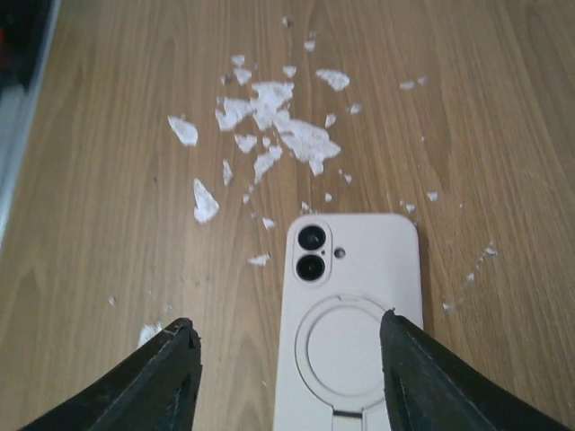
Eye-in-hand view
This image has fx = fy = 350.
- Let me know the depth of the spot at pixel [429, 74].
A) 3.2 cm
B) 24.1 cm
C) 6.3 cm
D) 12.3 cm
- B) 24.1 cm
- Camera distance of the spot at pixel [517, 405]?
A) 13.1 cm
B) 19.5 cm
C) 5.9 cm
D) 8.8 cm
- C) 5.9 cm
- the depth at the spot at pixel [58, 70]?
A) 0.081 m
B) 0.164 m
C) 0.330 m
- C) 0.330 m
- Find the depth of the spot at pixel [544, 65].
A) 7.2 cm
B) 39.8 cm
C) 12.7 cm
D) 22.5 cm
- D) 22.5 cm
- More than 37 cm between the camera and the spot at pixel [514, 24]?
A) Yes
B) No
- B) No
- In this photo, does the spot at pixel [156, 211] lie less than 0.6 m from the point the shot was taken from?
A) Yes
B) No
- A) Yes
